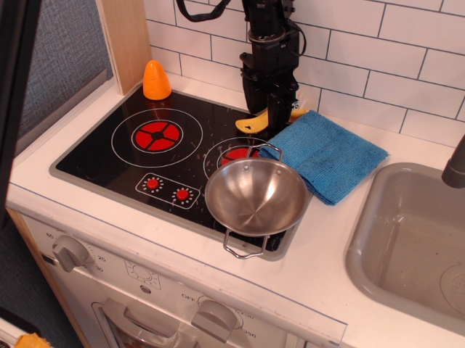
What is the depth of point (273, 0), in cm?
44.2
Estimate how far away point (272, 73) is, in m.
0.486
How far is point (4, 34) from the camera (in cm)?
16.3
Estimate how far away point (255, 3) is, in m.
0.441
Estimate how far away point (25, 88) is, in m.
0.180
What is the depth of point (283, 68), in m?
0.491
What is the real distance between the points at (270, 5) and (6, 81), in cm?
32.2
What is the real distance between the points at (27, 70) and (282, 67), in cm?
35.0
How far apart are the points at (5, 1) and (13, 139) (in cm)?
5.4
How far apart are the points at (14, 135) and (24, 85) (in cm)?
2.1
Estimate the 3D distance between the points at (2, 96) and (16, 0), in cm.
3.6
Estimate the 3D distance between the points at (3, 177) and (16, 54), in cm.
5.0
